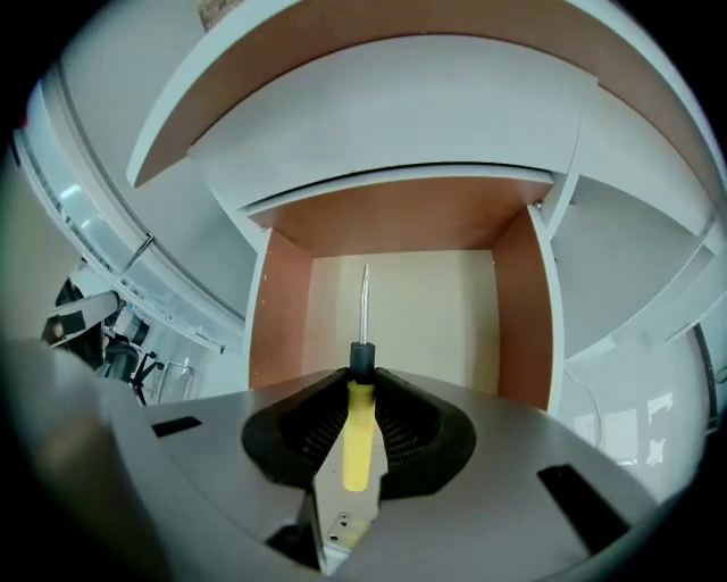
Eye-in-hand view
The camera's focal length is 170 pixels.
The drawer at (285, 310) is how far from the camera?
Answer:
It's roughly 21.5 centimeters from the lens.
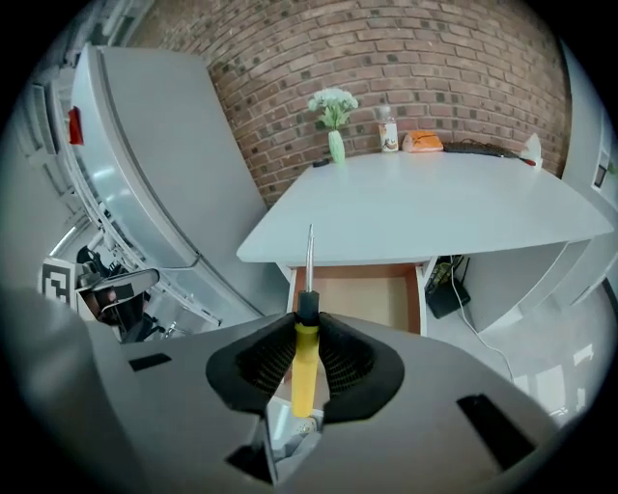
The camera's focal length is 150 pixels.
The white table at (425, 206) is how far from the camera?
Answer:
It's roughly 20.6 centimeters from the lens.
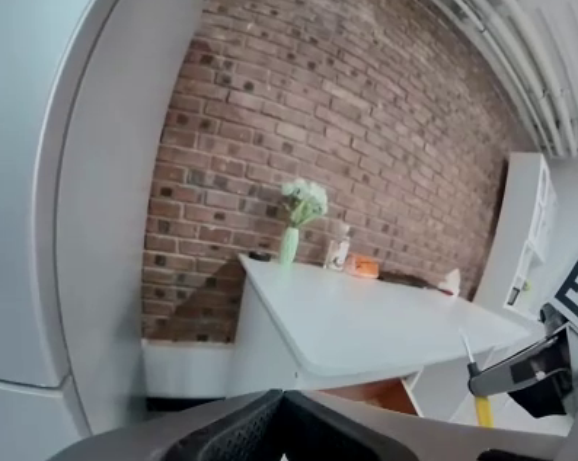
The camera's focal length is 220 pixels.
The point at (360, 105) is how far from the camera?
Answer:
It's roughly 88.6 centimeters from the lens.
